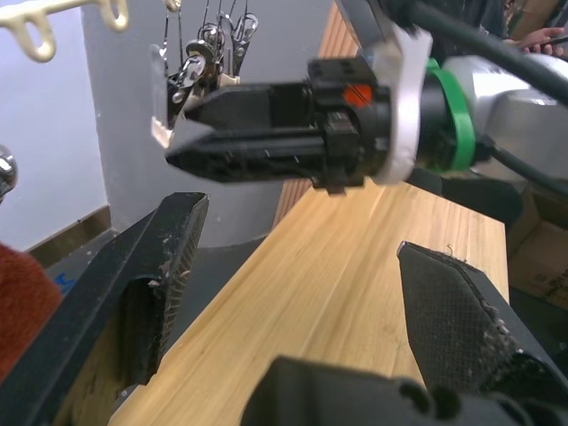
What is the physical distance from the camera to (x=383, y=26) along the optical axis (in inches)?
5.38

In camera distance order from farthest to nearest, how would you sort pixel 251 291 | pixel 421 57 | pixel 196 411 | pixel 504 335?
pixel 251 291, pixel 196 411, pixel 421 57, pixel 504 335

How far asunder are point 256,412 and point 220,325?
0.259m

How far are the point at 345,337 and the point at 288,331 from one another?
5.5cm

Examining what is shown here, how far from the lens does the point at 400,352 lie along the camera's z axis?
0.308 meters

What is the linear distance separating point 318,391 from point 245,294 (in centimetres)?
28.7

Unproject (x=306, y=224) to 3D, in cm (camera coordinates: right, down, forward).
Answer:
(2.6, 1.3, 41.6)

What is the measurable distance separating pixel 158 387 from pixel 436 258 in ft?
0.749

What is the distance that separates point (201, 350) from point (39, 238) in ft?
2.672

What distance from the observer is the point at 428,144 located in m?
0.161

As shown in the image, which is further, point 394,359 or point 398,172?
point 394,359

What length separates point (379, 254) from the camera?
40.7 cm

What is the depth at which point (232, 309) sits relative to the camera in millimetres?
303

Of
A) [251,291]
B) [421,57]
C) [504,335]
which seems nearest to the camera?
[504,335]

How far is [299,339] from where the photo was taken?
301 millimetres

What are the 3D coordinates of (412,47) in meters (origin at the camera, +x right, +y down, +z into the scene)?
(0.050, -0.065, 0.137)

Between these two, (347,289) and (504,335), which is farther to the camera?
(347,289)

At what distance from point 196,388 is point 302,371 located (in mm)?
239

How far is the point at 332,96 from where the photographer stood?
0.150 metres

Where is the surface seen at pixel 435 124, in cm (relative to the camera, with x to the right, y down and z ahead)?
(6.8, -4.0, 15.8)

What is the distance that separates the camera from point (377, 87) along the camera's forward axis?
15.3 cm

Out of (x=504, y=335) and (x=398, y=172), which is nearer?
(x=504, y=335)

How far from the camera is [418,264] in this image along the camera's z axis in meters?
0.094
